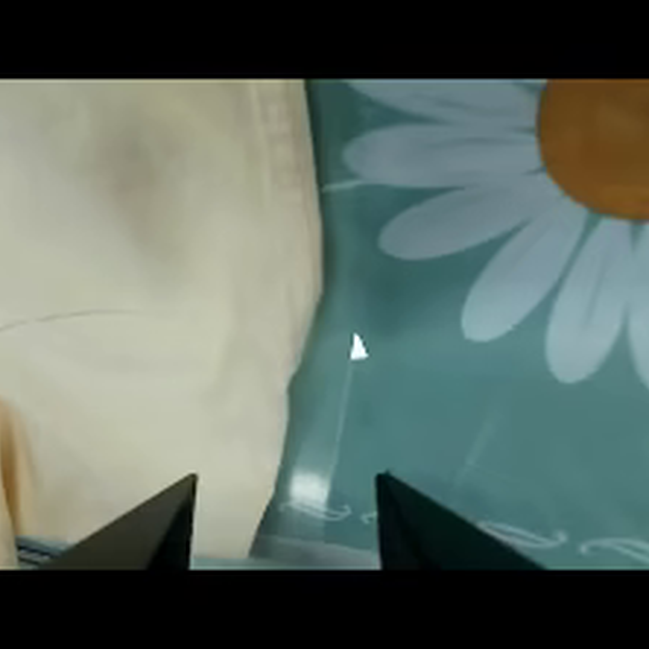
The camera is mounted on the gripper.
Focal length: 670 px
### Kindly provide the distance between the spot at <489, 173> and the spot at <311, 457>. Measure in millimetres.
135 millimetres

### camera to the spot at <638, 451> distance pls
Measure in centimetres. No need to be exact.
19 centimetres

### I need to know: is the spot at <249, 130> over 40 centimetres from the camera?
No

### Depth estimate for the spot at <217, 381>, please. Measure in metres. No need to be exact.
0.25 metres

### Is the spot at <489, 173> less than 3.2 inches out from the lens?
No

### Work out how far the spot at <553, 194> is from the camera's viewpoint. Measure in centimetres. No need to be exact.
16 centimetres

